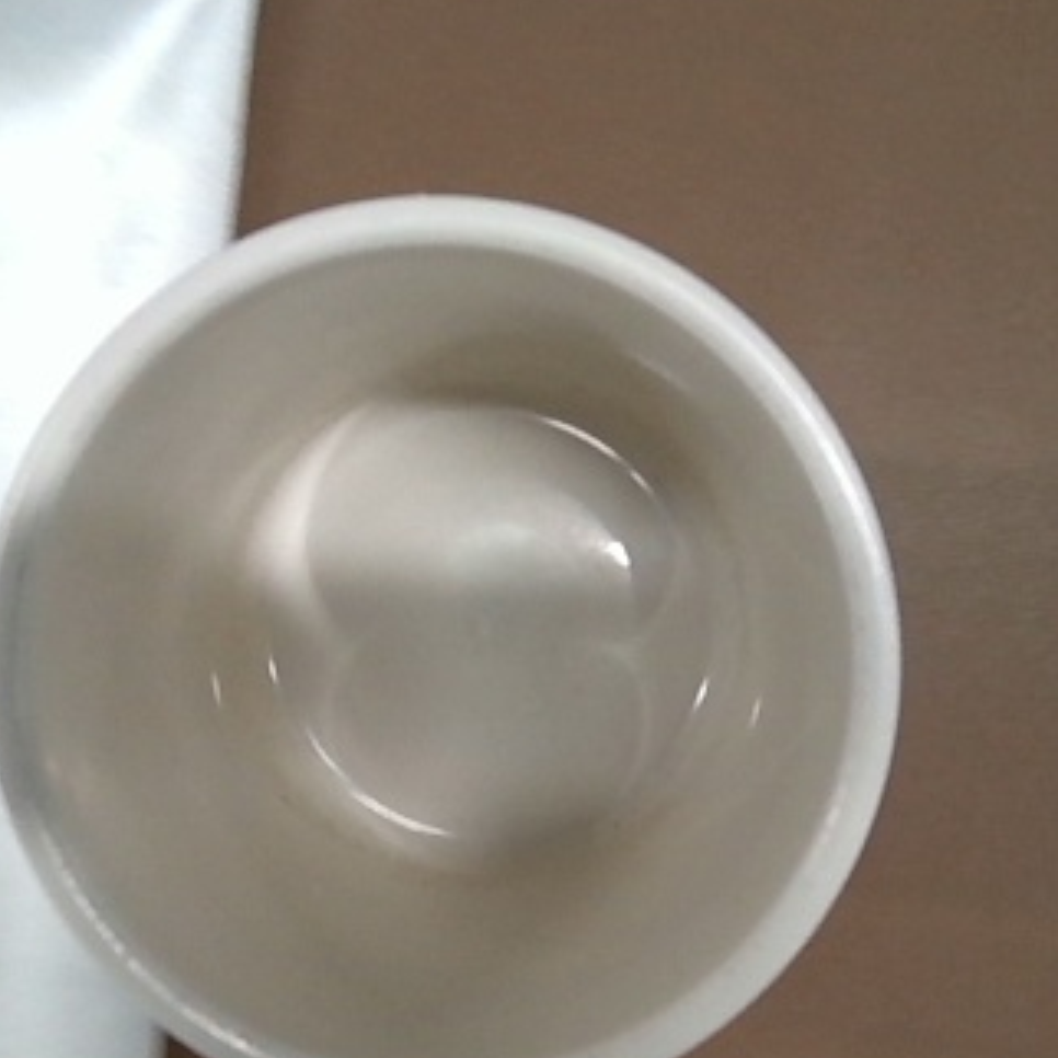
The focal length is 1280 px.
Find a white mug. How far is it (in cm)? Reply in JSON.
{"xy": [445, 632], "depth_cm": 20.8}
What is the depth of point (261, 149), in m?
0.263
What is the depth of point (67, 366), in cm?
26.5
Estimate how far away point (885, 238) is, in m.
0.259
